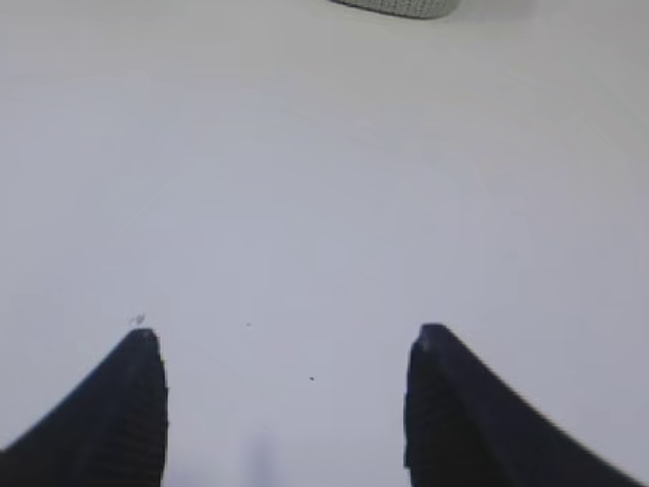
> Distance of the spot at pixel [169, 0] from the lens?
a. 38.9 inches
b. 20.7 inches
b
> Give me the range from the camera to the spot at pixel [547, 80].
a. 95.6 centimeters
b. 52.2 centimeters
b
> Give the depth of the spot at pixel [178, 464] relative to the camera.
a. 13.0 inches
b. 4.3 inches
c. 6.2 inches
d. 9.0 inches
a
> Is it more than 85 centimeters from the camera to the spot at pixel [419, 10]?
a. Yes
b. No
b
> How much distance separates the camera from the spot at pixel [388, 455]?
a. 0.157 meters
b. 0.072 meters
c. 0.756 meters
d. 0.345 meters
d
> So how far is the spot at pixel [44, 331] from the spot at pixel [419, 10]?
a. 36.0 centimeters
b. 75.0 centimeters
a
